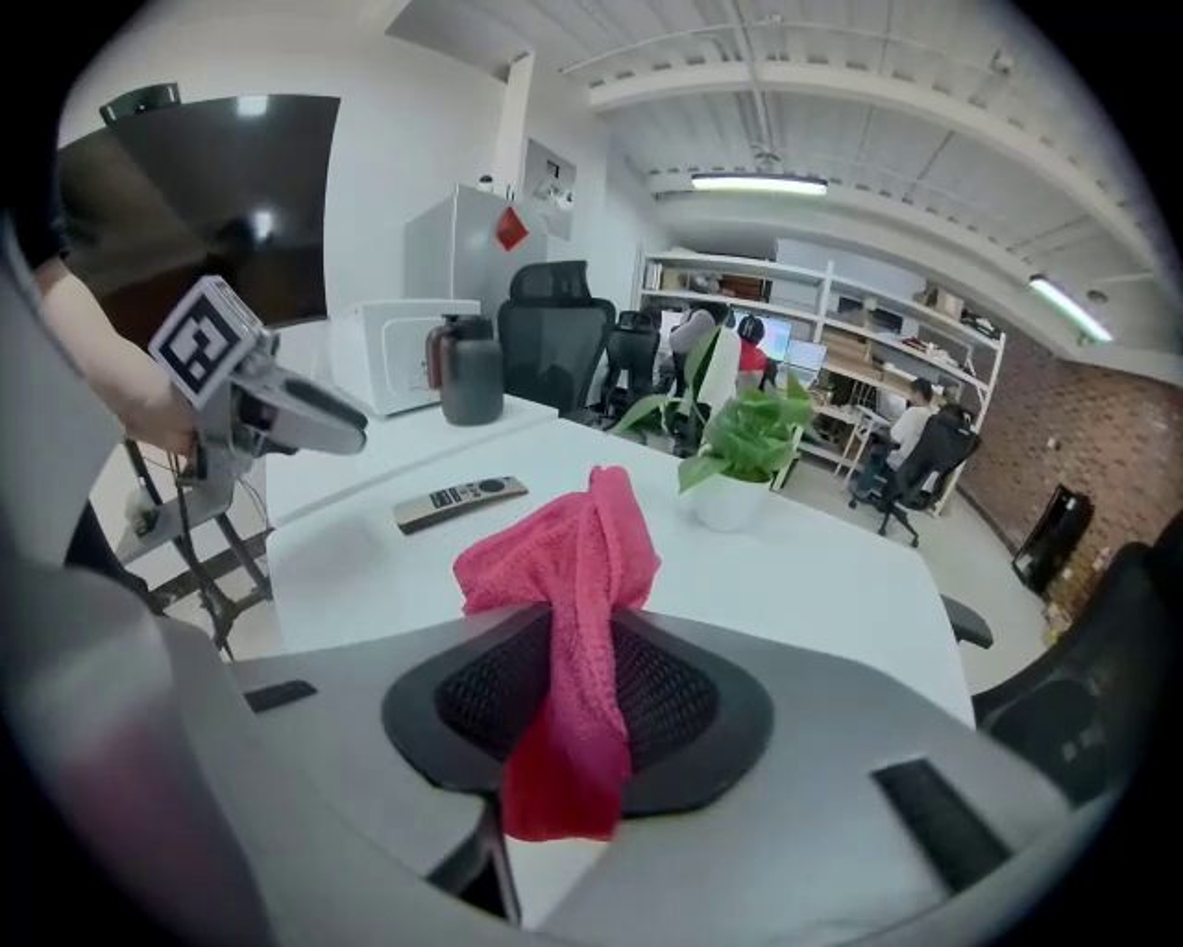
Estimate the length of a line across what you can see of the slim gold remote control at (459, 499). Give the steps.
True span ≈ 16.3 cm
Opposite edges: (395, 522), (516, 480)
Span in pixels = √((516 − 395)² + (522 − 480)²) = 128 px
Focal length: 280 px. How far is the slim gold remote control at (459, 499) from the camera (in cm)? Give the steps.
Depth = focal length × true span / span in pixels = 280 × 16.3 / 128 = 35.7 cm
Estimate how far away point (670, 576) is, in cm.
27.3
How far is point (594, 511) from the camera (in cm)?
11.9
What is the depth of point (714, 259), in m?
2.34
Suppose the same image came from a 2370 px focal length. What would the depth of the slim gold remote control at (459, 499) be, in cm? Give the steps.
Depth = focal length × true span / span in pixels = 2370 × 16.3 / 128 = 301.8 cm
